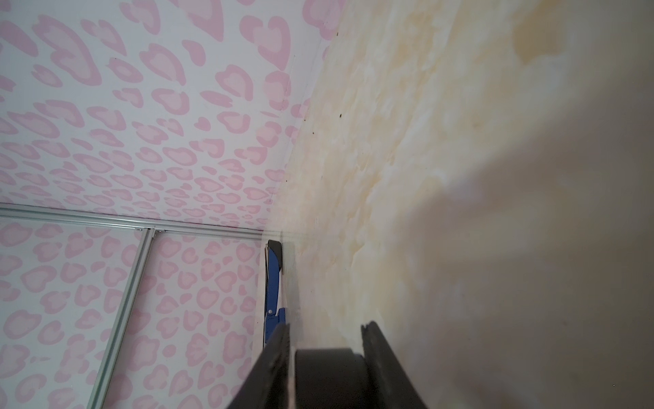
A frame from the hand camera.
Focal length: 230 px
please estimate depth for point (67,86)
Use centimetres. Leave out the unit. 40.4
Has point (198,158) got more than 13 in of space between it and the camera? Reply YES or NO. YES
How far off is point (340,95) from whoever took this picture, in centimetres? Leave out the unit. 24.8
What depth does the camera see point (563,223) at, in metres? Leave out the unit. 0.063
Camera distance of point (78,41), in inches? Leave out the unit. 13.6
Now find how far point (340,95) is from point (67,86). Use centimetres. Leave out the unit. 50.6
